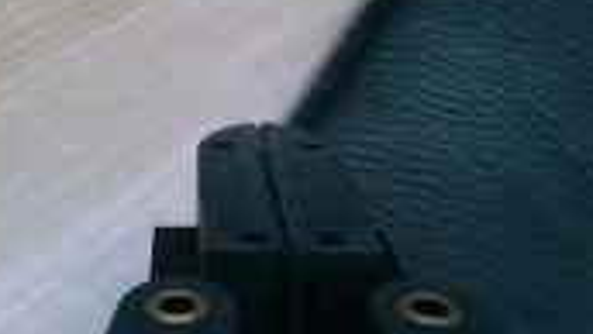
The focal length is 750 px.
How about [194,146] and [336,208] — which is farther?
[194,146]

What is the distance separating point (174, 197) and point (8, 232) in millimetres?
30

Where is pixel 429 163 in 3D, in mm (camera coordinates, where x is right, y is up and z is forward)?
(20, 1, 121)

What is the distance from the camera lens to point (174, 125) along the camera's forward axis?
143 mm

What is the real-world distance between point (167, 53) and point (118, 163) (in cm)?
2.8

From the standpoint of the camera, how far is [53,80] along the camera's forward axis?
14.7cm

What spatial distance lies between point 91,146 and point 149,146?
1.1cm

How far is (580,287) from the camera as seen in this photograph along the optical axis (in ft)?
0.342

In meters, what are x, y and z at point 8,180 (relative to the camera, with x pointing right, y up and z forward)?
(-0.054, -0.003, 0.134)

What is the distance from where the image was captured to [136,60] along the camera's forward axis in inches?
5.95

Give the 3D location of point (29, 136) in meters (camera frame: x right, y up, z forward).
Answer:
(-0.052, 0.006, 0.140)

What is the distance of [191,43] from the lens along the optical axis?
0.505 feet

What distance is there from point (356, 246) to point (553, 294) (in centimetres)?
3.6

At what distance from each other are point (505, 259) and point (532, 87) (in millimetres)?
45

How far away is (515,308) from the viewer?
102 millimetres

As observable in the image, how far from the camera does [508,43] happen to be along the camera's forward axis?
142 mm

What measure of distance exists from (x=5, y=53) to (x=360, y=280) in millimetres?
103

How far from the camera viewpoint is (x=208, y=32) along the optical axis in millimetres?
156

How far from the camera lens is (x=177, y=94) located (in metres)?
0.147

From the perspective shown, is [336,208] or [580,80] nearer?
[336,208]
